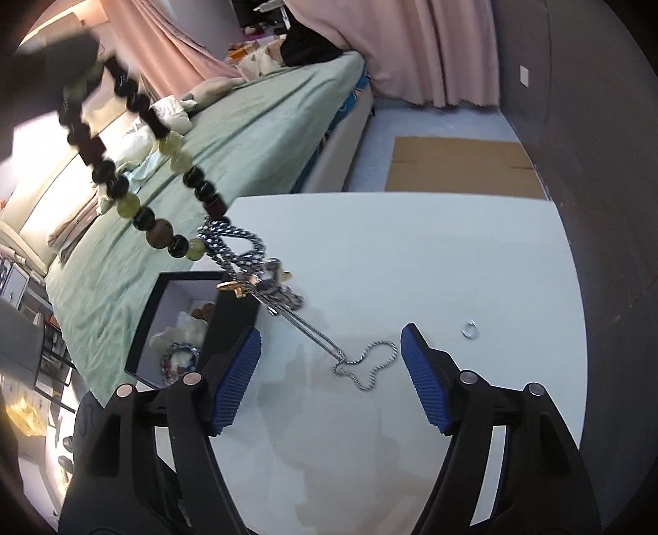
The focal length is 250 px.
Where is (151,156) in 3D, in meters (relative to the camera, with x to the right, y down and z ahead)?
(-0.726, -0.438, 0.778)

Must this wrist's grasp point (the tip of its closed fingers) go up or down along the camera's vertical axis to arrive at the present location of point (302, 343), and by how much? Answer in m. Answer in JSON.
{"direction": "down", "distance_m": 0.031}

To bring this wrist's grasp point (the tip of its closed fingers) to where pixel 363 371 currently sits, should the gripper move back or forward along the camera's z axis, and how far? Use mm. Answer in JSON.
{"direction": "forward", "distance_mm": 49}

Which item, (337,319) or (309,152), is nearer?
(337,319)

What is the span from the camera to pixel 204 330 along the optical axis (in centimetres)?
22.1

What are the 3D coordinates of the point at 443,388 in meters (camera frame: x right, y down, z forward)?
(0.037, 0.040, 0.068)

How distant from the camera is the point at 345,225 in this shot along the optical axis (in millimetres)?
272

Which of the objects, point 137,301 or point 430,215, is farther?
point 137,301

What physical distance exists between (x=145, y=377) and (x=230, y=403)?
19.7 cm

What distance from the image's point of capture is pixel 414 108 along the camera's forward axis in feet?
4.441

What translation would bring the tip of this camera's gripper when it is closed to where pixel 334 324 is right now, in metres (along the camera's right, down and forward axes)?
(0.003, 0.015, 0.080)

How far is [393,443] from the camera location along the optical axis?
0.139 meters

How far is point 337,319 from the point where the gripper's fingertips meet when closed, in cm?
8.3

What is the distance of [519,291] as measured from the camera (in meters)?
0.168

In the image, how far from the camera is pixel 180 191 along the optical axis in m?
0.500

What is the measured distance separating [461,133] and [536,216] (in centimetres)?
118.1

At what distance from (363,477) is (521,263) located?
216 mm

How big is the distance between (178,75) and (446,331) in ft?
8.153

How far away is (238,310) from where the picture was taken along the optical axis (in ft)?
0.678

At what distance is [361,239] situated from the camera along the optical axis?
25.3 cm

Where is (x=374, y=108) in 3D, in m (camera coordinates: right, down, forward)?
(0.296, -1.035, 1.437)

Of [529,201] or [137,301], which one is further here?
[137,301]

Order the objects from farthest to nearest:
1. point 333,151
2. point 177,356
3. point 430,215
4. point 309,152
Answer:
point 333,151
point 309,152
point 430,215
point 177,356

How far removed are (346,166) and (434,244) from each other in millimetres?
763

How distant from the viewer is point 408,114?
1324 mm

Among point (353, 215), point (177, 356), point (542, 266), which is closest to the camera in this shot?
point (542, 266)

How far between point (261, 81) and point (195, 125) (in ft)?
1.621
